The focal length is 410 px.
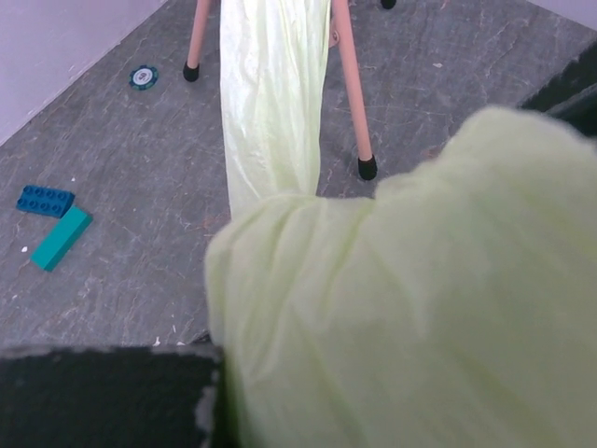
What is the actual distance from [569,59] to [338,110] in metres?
0.275

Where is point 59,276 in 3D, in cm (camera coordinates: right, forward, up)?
(-26.6, 43.5, -5.9)

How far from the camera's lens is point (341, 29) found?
1.085 feet

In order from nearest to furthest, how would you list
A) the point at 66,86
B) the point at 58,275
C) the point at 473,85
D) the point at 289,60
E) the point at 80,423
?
the point at 80,423, the point at 289,60, the point at 58,275, the point at 473,85, the point at 66,86

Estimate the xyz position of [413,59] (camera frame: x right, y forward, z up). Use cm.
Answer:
(14.0, 49.9, 20.2)

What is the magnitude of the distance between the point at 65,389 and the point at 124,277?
17.14 inches

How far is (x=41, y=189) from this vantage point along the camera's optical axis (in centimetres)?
46.7

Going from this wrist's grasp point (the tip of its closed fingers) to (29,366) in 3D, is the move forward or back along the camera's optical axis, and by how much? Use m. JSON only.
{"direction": "back", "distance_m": 0.117}

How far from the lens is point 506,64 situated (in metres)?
0.485

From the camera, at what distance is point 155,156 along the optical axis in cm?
48.1

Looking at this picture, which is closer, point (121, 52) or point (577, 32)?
point (577, 32)

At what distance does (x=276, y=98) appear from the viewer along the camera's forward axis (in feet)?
0.311

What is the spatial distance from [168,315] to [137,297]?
0.133ft

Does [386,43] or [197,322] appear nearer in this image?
[197,322]

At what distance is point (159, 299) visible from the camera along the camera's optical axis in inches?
16.41

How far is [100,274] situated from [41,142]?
0.210m

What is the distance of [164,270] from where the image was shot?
0.428 metres

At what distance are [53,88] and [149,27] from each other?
155 millimetres

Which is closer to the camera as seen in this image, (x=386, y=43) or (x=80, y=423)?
(x=80, y=423)

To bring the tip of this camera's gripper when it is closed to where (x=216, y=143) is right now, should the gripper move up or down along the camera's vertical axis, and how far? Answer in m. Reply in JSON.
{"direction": "up", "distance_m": 0.115}

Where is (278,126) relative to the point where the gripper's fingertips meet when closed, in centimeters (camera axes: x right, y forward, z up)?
(0.3, -5.3, 4.2)

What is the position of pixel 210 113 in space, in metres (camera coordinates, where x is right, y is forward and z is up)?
(-0.110, 0.497, 0.137)

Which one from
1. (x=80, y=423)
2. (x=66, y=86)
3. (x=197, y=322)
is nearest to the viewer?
(x=80, y=423)

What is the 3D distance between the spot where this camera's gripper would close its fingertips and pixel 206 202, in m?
0.322

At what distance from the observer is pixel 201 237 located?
0.438 m

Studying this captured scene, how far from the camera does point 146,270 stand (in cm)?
43.0

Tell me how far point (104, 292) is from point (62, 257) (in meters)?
0.070
